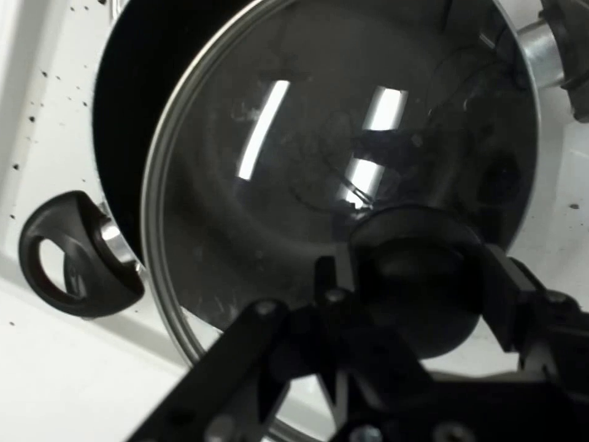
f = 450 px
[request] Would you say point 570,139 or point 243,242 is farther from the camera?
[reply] Point 570,139.
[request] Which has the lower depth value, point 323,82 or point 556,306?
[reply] Point 556,306.
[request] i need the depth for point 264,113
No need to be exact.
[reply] Approx. 21cm.
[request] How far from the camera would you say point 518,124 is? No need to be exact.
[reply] Approx. 20cm.
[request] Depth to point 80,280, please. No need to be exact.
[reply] Approx. 31cm.
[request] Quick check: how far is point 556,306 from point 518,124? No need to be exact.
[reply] Approx. 11cm.
